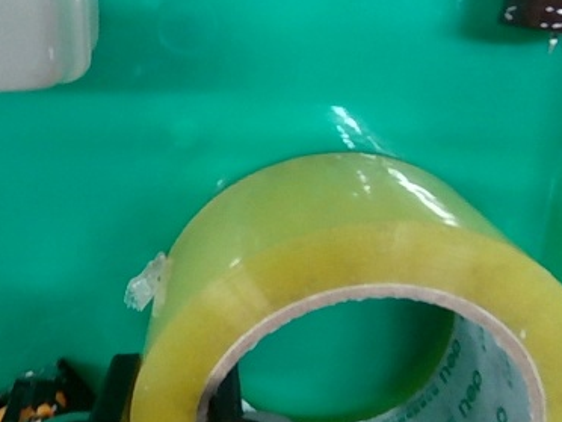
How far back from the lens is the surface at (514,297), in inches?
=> 5 in
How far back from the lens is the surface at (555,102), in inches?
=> 7 in
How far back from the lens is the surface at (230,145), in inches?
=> 6 in
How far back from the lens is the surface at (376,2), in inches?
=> 6 in
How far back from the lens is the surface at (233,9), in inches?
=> 6 in
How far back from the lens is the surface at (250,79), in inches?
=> 6 in
